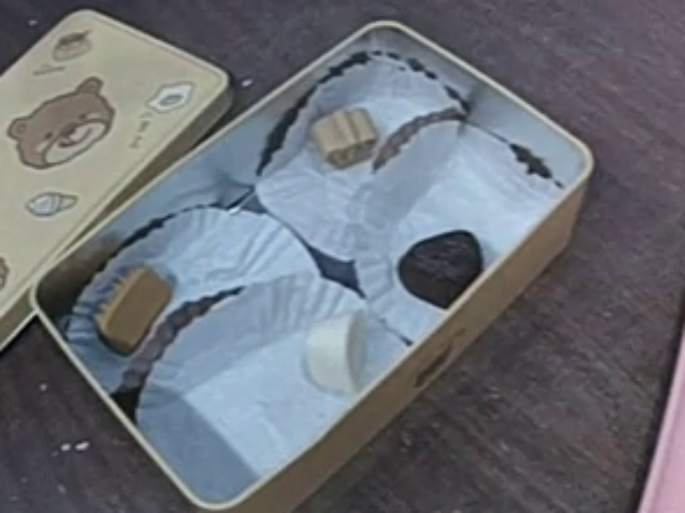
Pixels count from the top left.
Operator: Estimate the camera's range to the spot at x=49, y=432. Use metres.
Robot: Close to 0.292 m.
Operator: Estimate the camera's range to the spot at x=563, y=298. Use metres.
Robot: It's roughly 0.310 m from the lens.
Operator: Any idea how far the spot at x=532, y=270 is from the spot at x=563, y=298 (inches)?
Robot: Estimated: 0.8 in.
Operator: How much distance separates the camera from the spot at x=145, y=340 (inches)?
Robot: 11.8 in, roughly.
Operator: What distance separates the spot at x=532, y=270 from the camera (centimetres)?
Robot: Roughly 30.4 cm.
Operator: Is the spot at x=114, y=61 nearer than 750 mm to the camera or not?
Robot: Yes.
